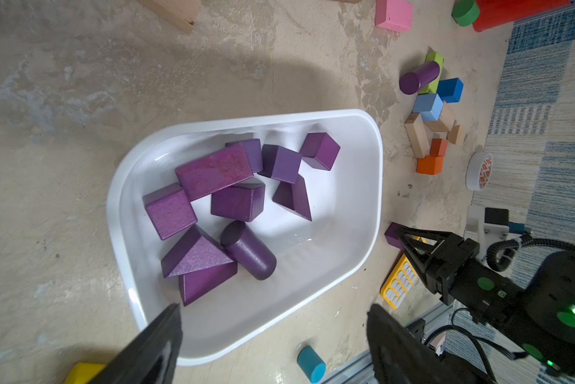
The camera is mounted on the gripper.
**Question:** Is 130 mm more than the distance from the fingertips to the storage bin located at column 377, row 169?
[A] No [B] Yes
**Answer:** A

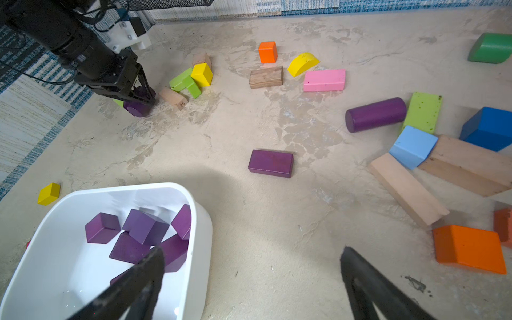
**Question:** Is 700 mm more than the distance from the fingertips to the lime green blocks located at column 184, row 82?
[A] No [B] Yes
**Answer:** B

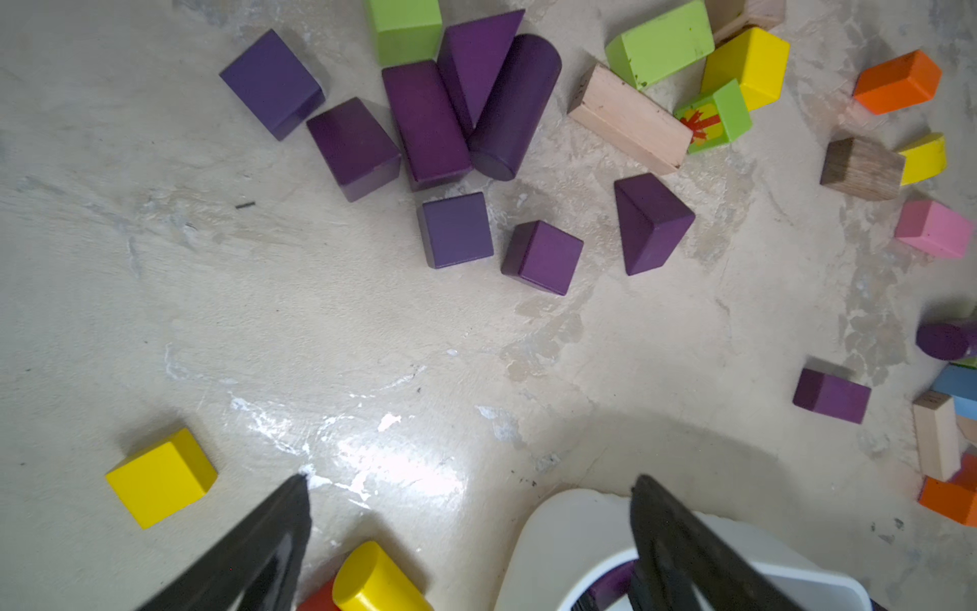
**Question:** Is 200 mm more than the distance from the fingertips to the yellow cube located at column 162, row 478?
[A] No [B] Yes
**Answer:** B

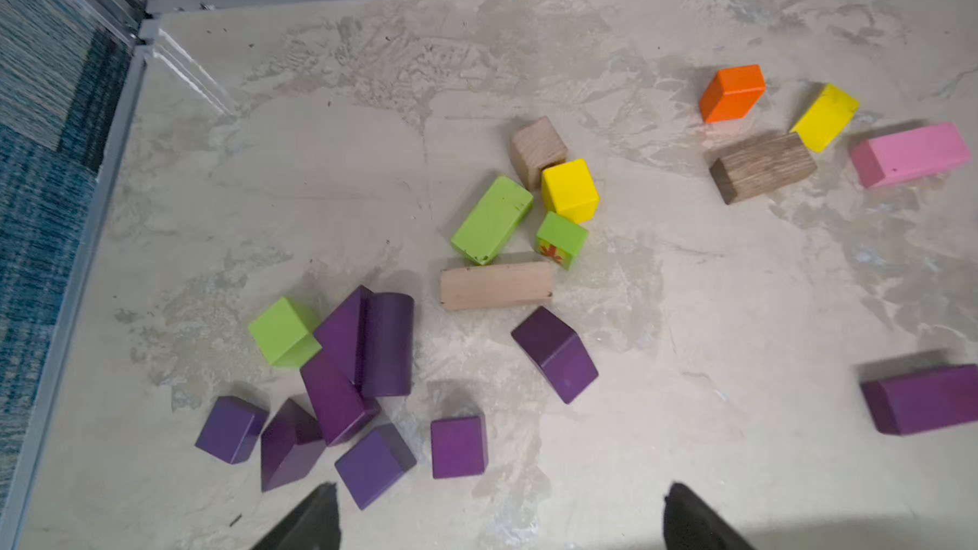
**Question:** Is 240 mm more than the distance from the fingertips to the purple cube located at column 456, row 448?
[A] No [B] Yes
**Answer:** B

